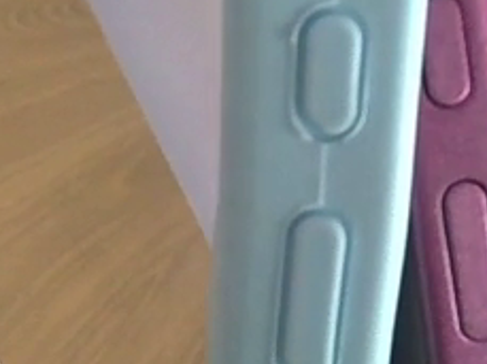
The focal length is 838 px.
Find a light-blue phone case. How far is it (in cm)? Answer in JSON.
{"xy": [313, 115], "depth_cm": 5.3}
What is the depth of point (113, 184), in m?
0.62
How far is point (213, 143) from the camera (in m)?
0.76
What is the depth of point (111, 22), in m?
0.74
